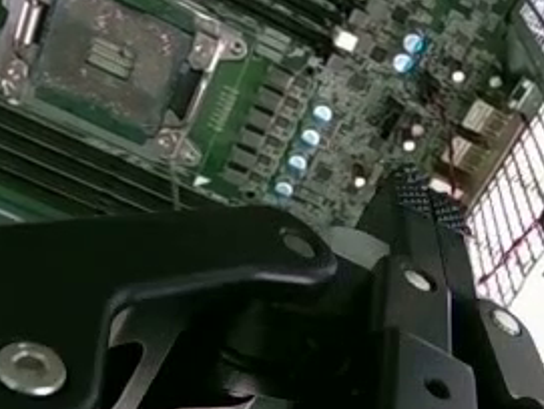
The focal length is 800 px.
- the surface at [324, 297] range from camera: 11.2 cm
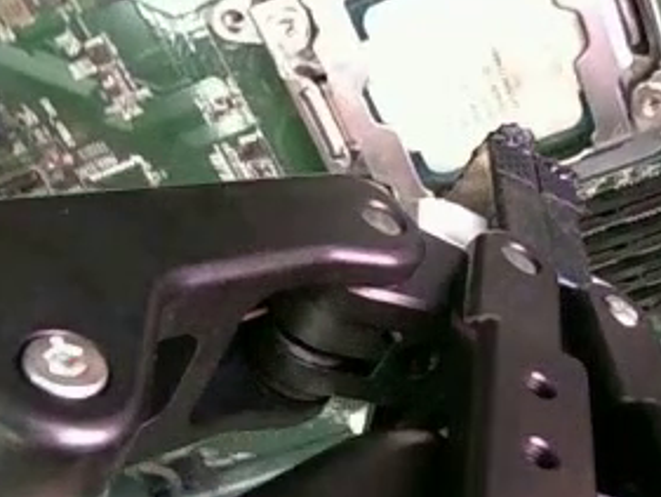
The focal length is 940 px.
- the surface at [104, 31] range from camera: 21.9 cm
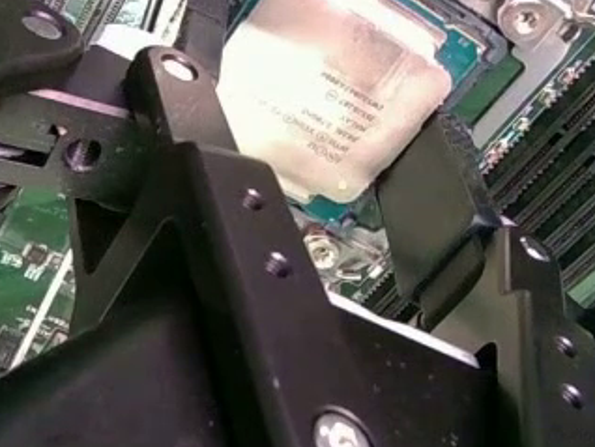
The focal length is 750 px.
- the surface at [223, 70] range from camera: 14.3 cm
